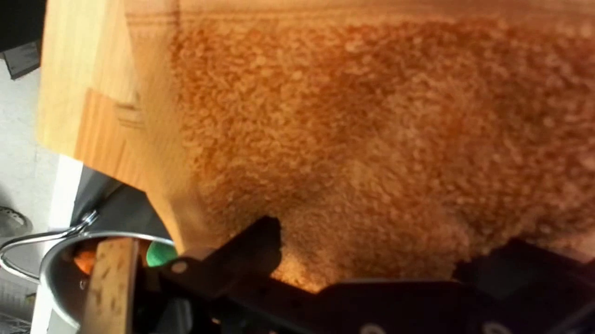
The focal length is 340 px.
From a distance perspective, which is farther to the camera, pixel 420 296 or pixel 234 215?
pixel 234 215

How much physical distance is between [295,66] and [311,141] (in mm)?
25

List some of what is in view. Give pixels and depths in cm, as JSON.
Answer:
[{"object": "orange-brown cloth", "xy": [372, 116], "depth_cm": 10.8}]

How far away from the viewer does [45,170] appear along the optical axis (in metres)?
0.938

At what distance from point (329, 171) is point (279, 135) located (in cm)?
2.2

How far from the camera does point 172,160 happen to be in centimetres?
12.7

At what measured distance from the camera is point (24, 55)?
1.770 feet

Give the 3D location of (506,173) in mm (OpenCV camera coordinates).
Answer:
(62, 2, 101)

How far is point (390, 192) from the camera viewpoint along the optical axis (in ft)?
0.370

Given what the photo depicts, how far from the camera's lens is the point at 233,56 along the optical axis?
108 mm

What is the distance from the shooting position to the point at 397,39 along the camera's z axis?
9.7 cm

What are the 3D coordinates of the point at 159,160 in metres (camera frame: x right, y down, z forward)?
(-0.051, -0.003, 0.128)

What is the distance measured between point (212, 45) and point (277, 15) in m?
0.023

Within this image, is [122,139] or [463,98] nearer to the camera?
[463,98]

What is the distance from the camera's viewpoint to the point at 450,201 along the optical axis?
0.109m

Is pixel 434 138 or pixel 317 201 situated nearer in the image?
pixel 434 138

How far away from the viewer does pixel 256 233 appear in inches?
4.75

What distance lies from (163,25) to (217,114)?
0.032 m
